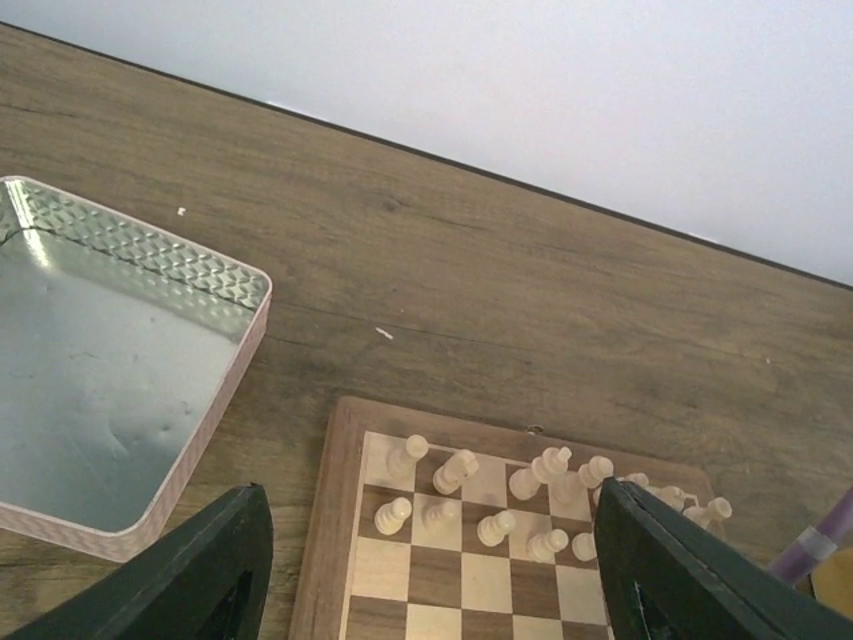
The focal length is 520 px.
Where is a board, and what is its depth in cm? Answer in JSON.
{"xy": [416, 583], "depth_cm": 28.0}
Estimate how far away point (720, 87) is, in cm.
53.0
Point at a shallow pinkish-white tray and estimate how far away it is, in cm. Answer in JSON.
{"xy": [135, 327], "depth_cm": 33.3}
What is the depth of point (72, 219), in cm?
33.1
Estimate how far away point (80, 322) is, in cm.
32.4
